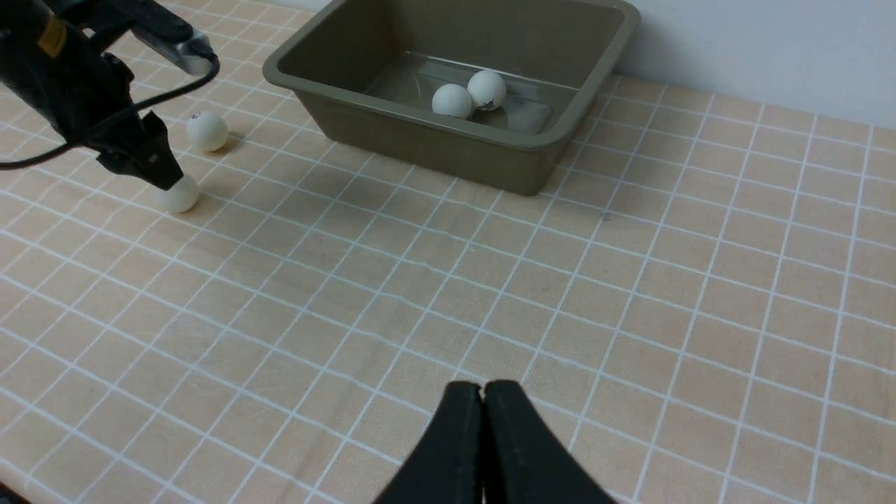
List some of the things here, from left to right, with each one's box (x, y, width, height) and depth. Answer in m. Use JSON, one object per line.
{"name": "white ball", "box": [186, 111, 43, 41], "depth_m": 0.638}
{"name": "olive green bin", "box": [263, 0, 377, 195], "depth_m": 0.707}
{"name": "white ball", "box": [432, 84, 40, 35], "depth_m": 0.619}
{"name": "white ball", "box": [468, 70, 39, 41], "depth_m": 0.636}

